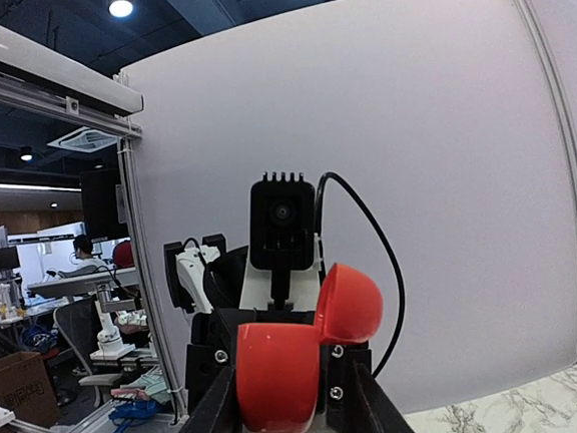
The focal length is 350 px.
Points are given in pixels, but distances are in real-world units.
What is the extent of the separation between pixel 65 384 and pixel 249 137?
10.775 ft

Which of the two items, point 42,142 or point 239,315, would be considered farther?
point 42,142

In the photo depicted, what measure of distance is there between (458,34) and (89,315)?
77.21 inches

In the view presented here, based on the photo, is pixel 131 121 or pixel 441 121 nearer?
pixel 441 121

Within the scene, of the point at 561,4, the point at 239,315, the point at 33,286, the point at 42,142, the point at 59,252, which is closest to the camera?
the point at 239,315

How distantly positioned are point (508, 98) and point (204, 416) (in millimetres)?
806

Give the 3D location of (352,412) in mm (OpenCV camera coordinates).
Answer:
(17, 54, 84)

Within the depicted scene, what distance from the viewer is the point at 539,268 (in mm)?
625

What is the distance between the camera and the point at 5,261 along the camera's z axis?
2.585m

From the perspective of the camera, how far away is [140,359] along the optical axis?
3.864ft

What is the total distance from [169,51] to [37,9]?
2.720m

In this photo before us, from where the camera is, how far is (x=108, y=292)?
907 mm

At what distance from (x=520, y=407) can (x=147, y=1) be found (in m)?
3.523

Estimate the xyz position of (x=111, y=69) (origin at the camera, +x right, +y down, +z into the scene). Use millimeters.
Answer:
(-2085, -1706, 3443)

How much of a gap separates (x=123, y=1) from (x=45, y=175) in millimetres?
3684

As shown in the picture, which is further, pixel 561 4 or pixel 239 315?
pixel 561 4

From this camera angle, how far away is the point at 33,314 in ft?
8.504

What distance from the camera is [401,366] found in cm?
68.6

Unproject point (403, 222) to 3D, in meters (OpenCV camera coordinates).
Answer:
(0.233, 0.012, 0.677)

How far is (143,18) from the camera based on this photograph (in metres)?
2.745

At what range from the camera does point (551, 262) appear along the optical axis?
0.619 metres

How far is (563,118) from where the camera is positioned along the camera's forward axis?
587 mm

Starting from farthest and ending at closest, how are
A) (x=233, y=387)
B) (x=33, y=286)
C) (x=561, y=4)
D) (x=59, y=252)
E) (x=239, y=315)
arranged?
1. (x=59, y=252)
2. (x=33, y=286)
3. (x=561, y=4)
4. (x=239, y=315)
5. (x=233, y=387)
